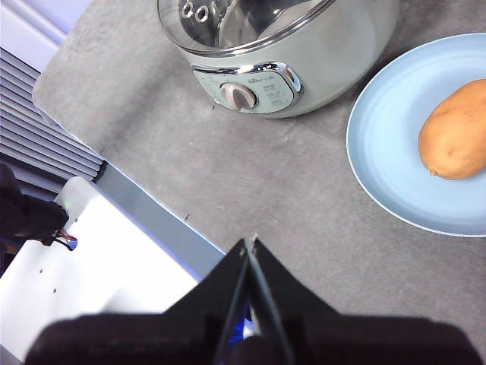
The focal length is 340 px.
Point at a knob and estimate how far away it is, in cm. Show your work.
Pixel: (240, 98)
Opposite edges: (220, 91), (255, 103)
Size in pixels = √((255 − 220)² + (103 − 91)²) = 37 px
Actual size ≈ 3.9 cm
Depth = focal length × actual size ÷ size in pixels = 340 × 3.9 ÷ 37 = 35.8 cm
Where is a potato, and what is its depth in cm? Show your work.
Pixel: (452, 133)
Opposite edges: (452, 94), (452, 179)
Size in pixels = 179 − 94 = 85 px
Actual size ≈ 7.2 cm
Depth = focal length × actual size ÷ size in pixels = 340 × 7.2 ÷ 85 = 28.8 cm
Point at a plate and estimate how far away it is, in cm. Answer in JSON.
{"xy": [393, 106], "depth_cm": 36.2}
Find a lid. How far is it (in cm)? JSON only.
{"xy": [209, 28], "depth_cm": 40.4}
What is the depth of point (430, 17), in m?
0.387
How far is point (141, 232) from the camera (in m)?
0.460
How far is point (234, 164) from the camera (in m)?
0.434
